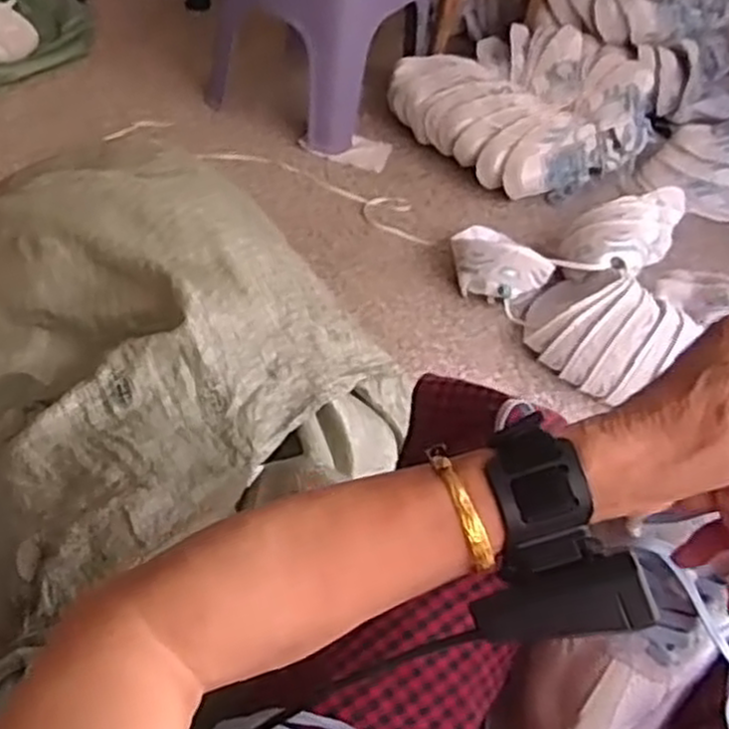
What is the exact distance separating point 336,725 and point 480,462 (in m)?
0.207

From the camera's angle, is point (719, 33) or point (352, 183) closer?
point (352, 183)

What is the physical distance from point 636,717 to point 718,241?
1.327m

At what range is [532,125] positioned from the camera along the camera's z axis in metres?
1.559

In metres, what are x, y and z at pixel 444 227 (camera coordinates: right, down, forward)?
(0.143, -0.255, 1.520)

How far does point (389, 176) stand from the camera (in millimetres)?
1635

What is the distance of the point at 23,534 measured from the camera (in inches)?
22.55

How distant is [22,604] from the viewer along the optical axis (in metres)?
0.549

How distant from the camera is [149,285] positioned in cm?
75.3

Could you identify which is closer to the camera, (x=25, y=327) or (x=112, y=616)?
(x=112, y=616)

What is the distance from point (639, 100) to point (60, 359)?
1.297 meters

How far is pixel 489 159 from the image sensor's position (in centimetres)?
152.3

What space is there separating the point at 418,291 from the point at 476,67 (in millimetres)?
645

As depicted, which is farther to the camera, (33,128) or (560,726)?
(33,128)

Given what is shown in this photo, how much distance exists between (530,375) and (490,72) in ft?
2.580

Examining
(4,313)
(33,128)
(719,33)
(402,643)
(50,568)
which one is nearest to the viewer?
(402,643)

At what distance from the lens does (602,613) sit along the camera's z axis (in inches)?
12.41

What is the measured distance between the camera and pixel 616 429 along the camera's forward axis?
322 millimetres

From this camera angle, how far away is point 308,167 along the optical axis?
62.07 inches

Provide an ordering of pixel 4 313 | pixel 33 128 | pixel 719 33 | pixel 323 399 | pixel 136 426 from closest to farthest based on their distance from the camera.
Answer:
pixel 136 426 → pixel 4 313 → pixel 323 399 → pixel 33 128 → pixel 719 33

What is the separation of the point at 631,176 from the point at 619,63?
0.238 metres

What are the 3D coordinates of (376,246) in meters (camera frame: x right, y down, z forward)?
(0.015, -0.213, 1.454)

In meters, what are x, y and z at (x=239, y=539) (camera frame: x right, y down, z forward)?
(-0.050, 0.069, 0.292)
